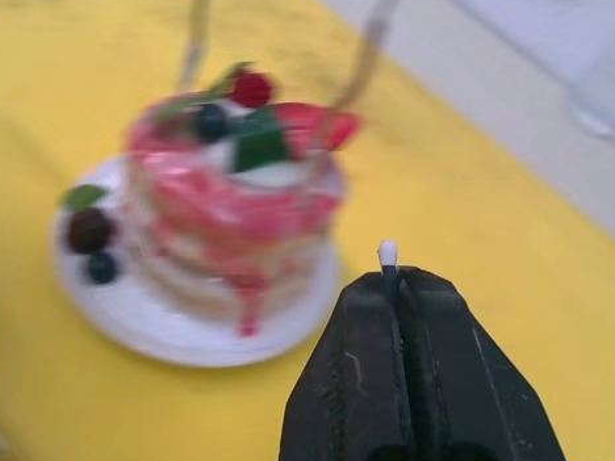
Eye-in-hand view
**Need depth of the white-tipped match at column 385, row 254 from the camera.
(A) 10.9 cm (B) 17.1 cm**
(A) 10.9 cm

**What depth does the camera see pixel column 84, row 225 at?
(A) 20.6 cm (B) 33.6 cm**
(A) 20.6 cm

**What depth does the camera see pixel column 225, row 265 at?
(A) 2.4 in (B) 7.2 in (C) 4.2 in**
(B) 7.2 in

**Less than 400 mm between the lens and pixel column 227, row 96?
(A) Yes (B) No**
(A) Yes

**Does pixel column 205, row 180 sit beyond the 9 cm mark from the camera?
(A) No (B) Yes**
(B) Yes

